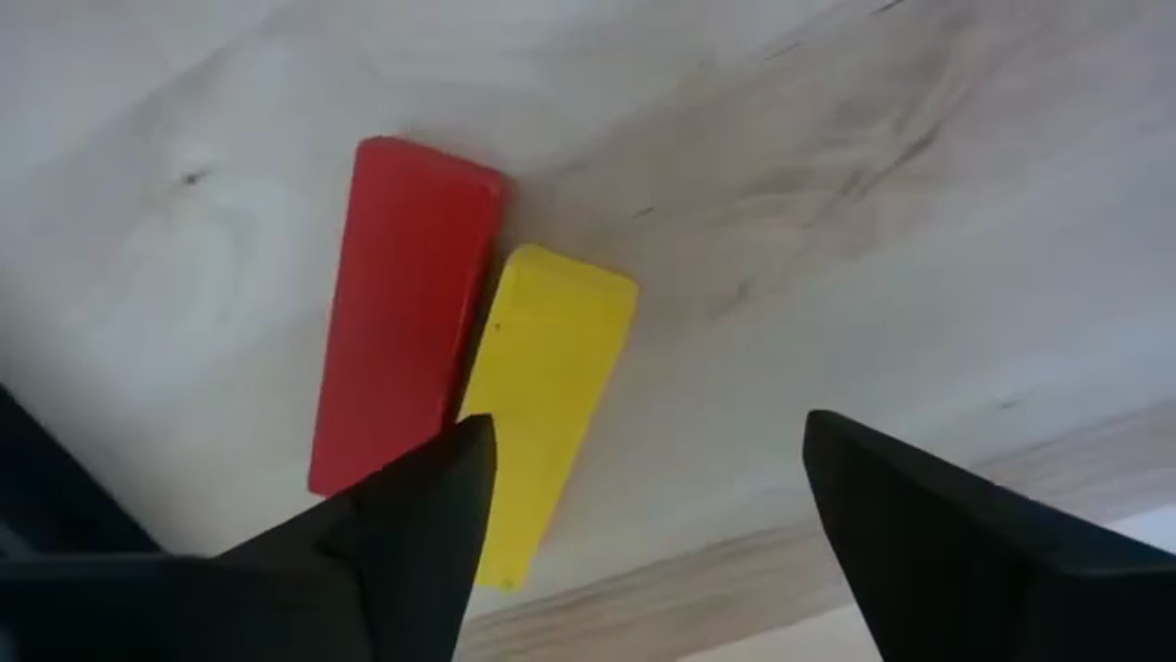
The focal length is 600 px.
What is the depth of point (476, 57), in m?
0.108
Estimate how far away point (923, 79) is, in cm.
10.6
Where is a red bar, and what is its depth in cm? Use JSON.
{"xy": [401, 313], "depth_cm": 11.2}
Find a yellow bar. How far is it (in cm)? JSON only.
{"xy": [542, 394], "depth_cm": 11.6}
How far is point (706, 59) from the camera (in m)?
0.106
